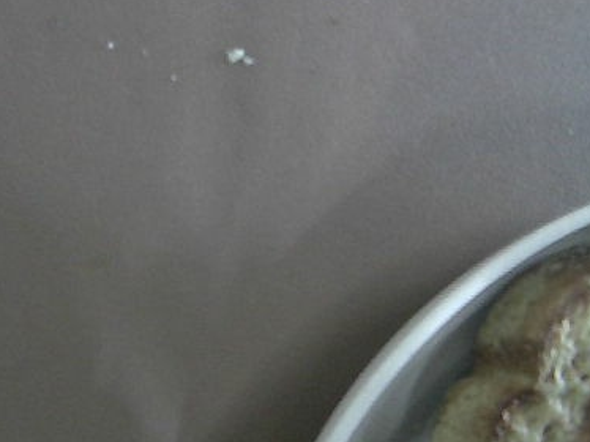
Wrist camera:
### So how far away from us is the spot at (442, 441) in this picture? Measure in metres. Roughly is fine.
The depth is 0.14 m.

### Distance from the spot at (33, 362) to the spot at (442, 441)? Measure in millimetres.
My estimate is 80 mm.

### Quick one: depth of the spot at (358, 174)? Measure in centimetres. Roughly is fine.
Close to 16 cm.

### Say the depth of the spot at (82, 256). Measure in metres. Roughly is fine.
Roughly 0.14 m.

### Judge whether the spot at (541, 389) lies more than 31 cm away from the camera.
no

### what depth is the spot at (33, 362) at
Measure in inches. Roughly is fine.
About 6 in.

